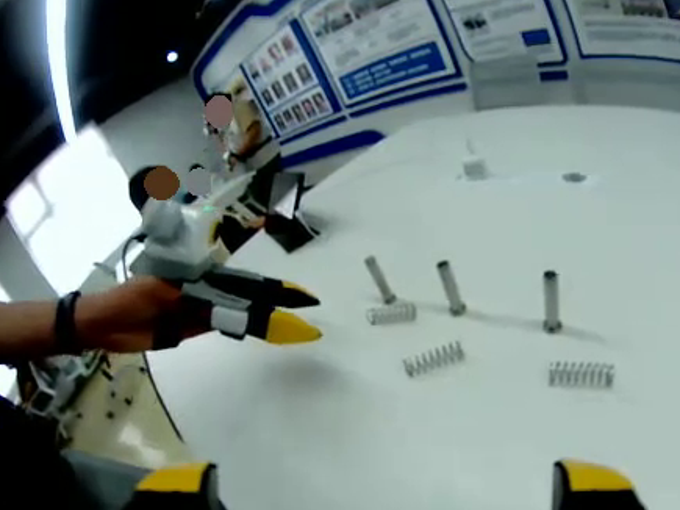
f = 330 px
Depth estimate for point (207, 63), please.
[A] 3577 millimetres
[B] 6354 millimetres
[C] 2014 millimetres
A
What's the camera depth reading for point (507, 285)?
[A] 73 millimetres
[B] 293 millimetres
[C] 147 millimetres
B
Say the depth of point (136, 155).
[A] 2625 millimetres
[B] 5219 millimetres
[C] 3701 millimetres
C
